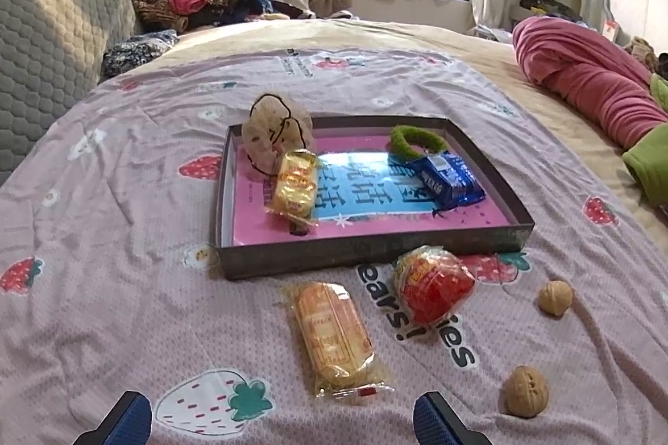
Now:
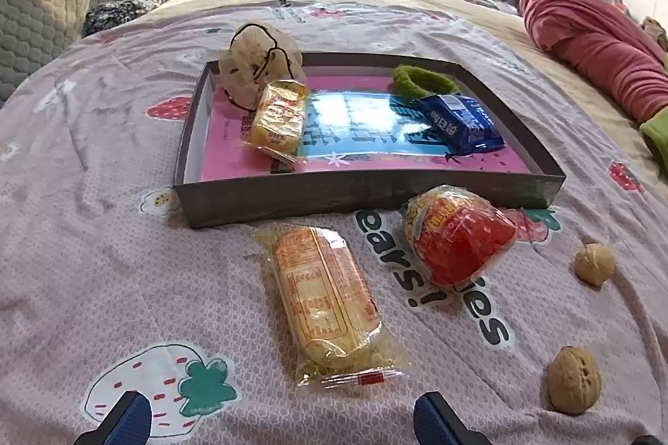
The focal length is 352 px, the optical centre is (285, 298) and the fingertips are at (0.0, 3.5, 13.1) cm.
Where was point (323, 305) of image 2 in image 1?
[333, 341]
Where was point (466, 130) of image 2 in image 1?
[450, 188]
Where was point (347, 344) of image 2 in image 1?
[350, 368]
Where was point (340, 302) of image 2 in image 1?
[345, 339]
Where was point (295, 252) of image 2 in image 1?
[312, 303]
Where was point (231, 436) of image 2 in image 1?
[270, 432]
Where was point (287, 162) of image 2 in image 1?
[303, 224]
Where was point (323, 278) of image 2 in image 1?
[333, 322]
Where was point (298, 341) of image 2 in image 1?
[316, 367]
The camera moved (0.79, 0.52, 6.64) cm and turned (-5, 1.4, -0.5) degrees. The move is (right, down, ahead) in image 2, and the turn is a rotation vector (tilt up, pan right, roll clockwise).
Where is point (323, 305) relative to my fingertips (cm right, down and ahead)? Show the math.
Same point in image 1: (333, 341)
Lens distortion: small
With the camera's turn undone = (333, 341) rotated by (5, -1.4, 0.5) degrees = (324, 310)
Disparity in y = 310 - 305 = 5 px, too small to triangulate
Depth by eye ≈ 15.4 cm
Right of the camera = (x - centre x) · depth / focal length = (323 - 285) · 15.4 / 352 = 1.7 cm
Down from the camera = (y - centre y) · depth / focal length = (305 - 298) · 15.4 / 352 = 0.3 cm
From the fingertips = (right, down, depth) - fingertips = (1.7, 0.3, 15.4) - (0.0, 3.5, 13.1) = (1.7, -3.2, 2.3) cm
Between the fingers? no
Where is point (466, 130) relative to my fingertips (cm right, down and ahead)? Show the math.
Same point in image 1: (450, 188)
Lens distortion: too large to triangulate
Depth by eye ≈ 24.6 cm
Right of the camera ≈ 15.4 cm
Down from the camera ≈ -14.3 cm
From the fingertips = (right, down, depth) - fingertips = (15.4, -14.3, 24.6) - (0.0, 3.5, 13.1) = (15.4, -17.8, 11.5) cm
Between the fingers? no
